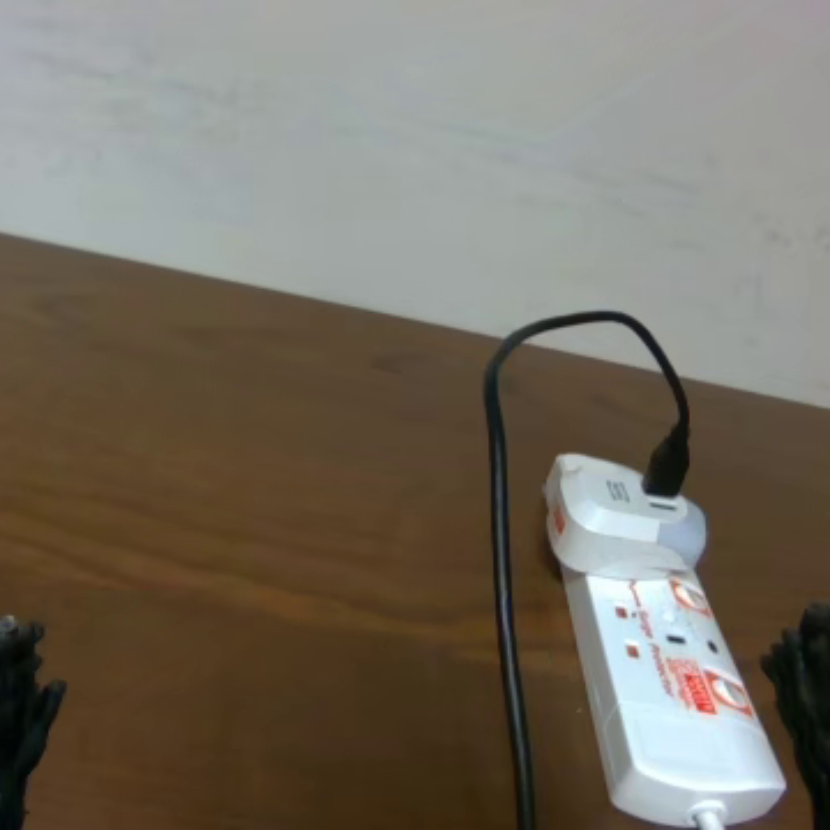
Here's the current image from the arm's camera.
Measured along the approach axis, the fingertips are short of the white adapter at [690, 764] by 12 cm.
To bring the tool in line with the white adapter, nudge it right.
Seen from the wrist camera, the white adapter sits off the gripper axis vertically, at 15 cm down.
